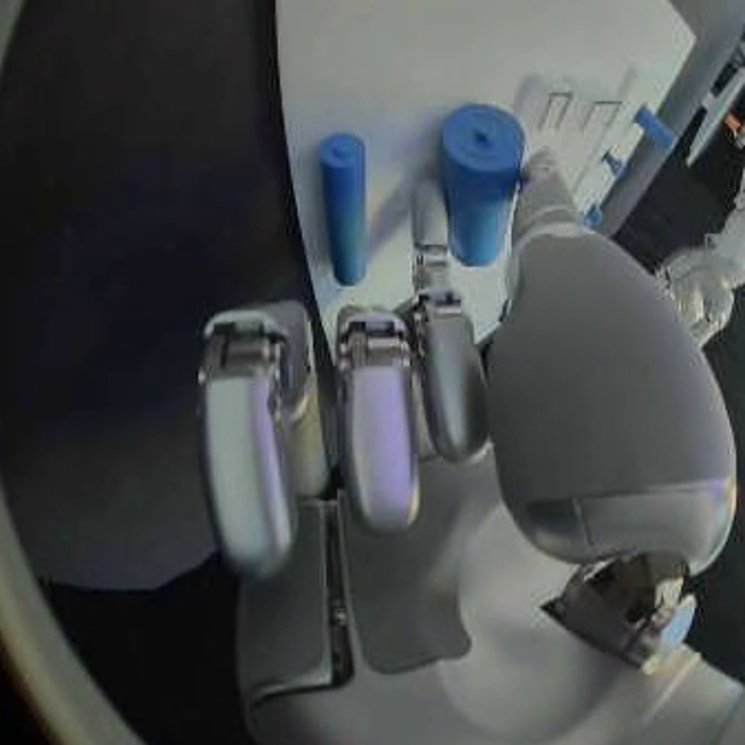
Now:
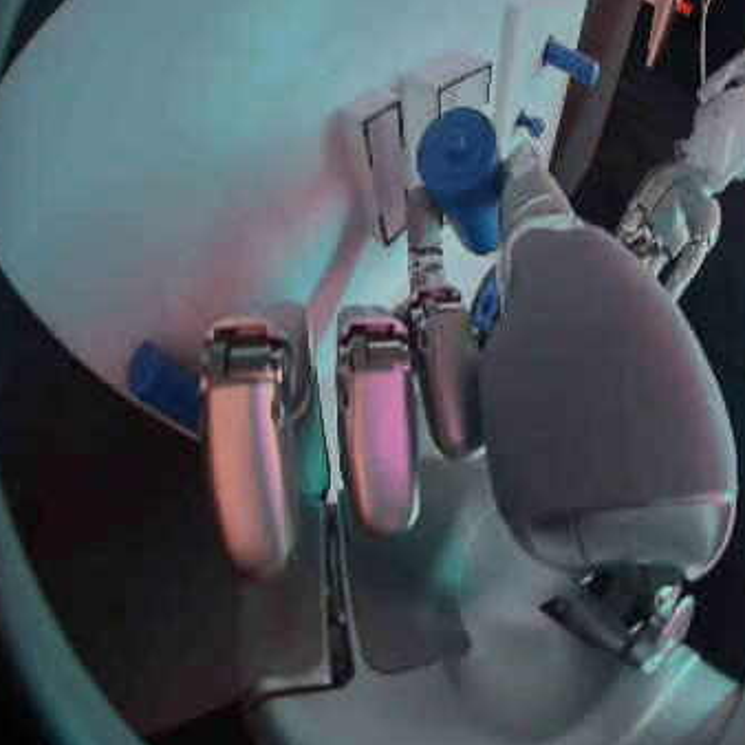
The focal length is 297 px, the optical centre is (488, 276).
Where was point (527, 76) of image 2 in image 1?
[623, 125]
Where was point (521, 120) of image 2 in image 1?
[607, 155]
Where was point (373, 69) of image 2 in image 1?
[560, 57]
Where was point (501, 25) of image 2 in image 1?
[624, 75]
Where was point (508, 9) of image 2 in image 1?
[631, 66]
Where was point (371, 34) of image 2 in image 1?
[570, 32]
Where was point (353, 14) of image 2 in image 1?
[569, 12]
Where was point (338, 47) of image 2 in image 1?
[553, 27]
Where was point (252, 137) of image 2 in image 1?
[491, 43]
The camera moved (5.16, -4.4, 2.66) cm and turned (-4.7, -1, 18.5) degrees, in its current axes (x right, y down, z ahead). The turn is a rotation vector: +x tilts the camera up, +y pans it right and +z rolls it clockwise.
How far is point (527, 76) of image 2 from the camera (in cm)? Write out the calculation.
Match in image 1: (623, 125)
Lens distortion: too large to triangulate
Depth by eye ≈ 19.9 cm
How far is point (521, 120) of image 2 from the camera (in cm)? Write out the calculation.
Match in image 1: (607, 155)
Lens distortion: too large to triangulate
Depth by eye ≈ 21.5 cm
